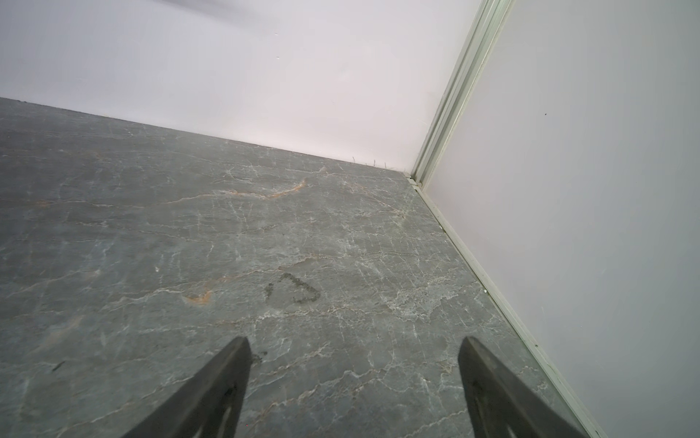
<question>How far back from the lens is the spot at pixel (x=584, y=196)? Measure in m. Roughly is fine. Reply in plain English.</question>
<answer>About 0.28 metres.</answer>
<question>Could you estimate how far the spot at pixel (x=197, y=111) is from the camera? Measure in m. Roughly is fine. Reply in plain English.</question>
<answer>Somewhere near 0.41 metres.</answer>
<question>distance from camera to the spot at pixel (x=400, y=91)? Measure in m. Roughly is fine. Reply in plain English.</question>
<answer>I'd say 0.45 metres.</answer>
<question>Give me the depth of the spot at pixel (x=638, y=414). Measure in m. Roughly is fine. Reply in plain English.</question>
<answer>Approximately 0.22 metres.</answer>
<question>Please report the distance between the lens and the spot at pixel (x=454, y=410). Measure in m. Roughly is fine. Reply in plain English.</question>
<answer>The camera is 0.19 metres from the spot at pixel (x=454, y=410).</answer>
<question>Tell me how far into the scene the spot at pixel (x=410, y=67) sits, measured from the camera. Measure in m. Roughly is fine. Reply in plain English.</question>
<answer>0.44 metres.</answer>
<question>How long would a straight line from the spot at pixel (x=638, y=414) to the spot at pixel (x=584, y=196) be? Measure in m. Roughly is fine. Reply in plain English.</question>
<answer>0.19 metres</answer>
